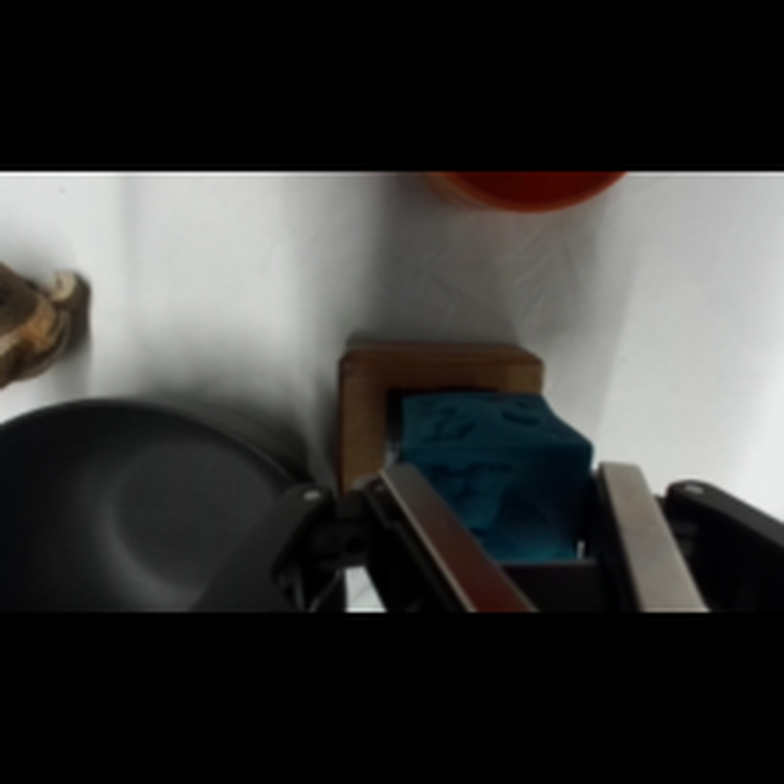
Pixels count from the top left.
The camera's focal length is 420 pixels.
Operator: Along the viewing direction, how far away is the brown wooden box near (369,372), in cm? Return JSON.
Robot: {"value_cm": 17.9}
